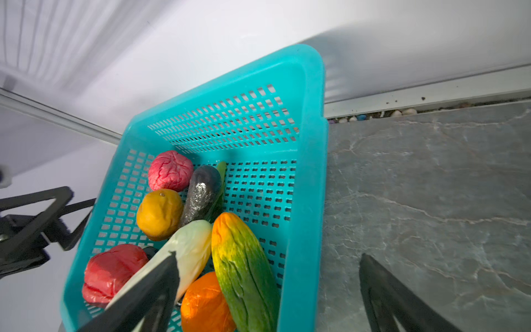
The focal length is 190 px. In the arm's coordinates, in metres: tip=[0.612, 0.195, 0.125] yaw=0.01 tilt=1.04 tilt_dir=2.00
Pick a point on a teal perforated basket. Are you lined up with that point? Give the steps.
Teal perforated basket: at (249, 120)
Going straight down, the gripper lands at: (332, 259)
Gap right in the picture ≈ -0.053 m
Gap up in the picture ≈ 0.135 m
Picture right, in the arm's axes = (cos(yaw), sin(yaw)) = (cos(0.01), sin(0.01)) = (1.000, 0.010)
Picture up, in the arm's axes = (-sin(yaw), cos(yaw)) = (-0.010, 1.000)
Move = gap right * picture right + gap up * picture up = -0.053 * (1.000, 0.010) + 0.135 * (-0.010, 1.000) = (-0.054, 0.134) m
Target = tip + move = (0.612, 0.195) + (-0.054, 0.134) = (0.558, 0.329) m
Distance to move = sqrt((-0.054)^2 + 0.134^2) = 0.144 m
Lined up (within 0.02 m)? 0.144 >= 0.02, so no
